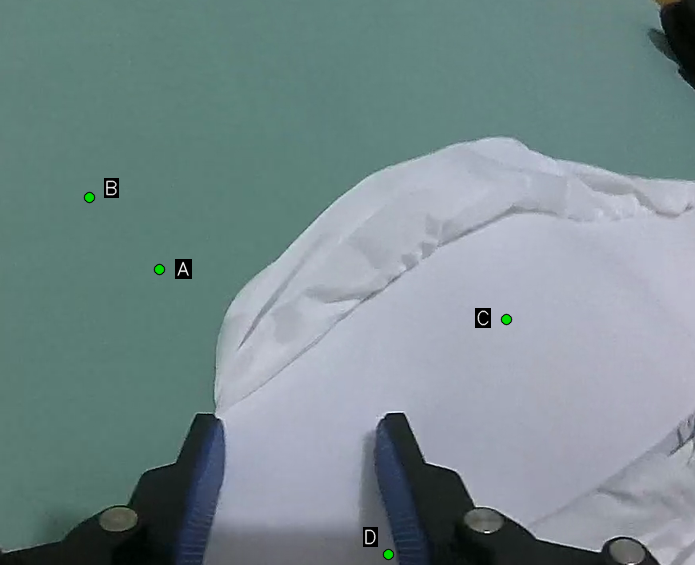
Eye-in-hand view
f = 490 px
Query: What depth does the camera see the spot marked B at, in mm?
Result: 171 millimeters.
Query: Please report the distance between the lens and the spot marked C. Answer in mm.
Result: It's 149 millimeters away.
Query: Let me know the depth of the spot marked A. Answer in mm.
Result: Its depth is about 157 millimeters.
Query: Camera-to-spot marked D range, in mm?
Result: The depth is 107 millimeters.
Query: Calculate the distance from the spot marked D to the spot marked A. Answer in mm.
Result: ~113 millimeters
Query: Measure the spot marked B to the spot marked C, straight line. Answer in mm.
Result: That's roughly 157 millimeters.
